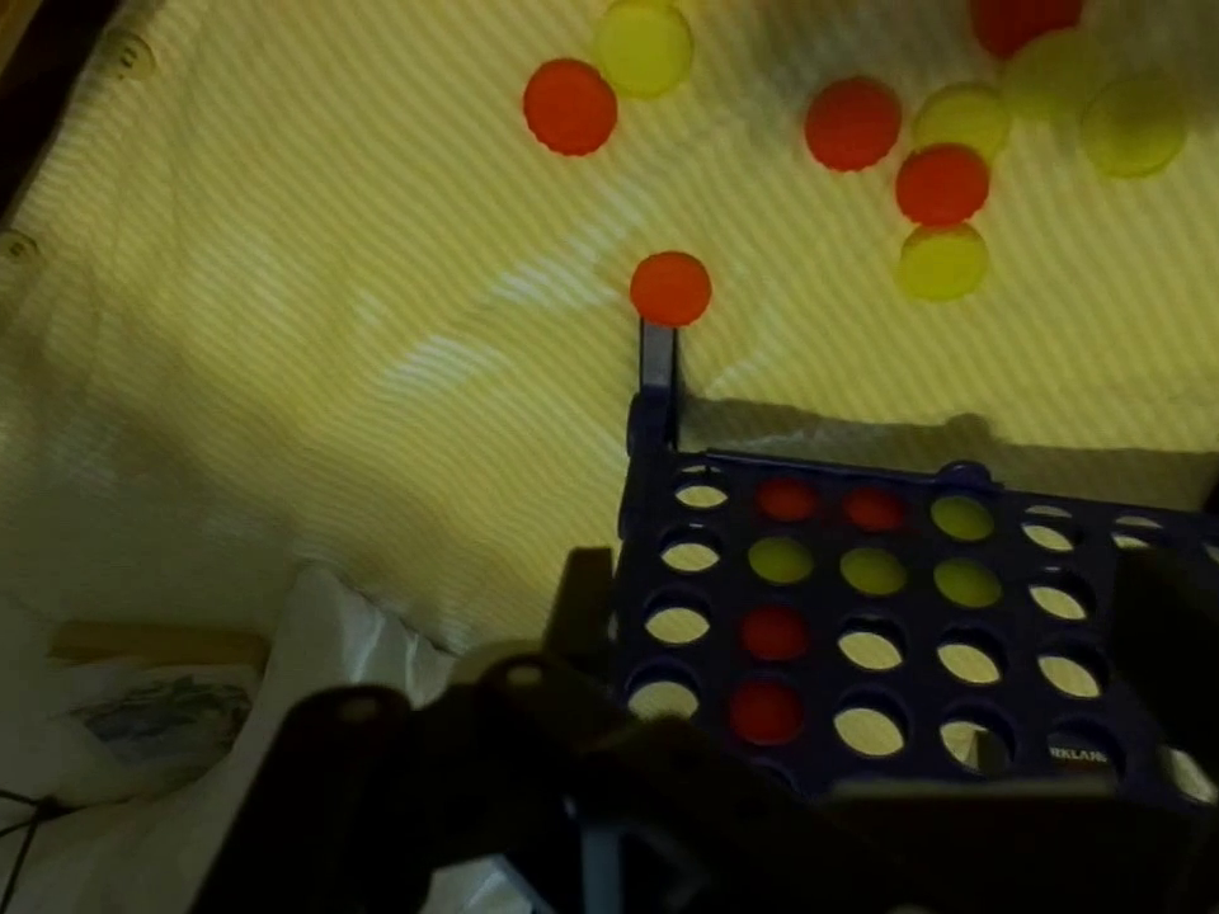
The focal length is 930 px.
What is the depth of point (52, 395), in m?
0.46
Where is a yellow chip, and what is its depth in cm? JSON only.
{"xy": [641, 42], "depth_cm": 30.1}
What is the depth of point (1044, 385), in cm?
38.2
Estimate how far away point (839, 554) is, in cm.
35.2
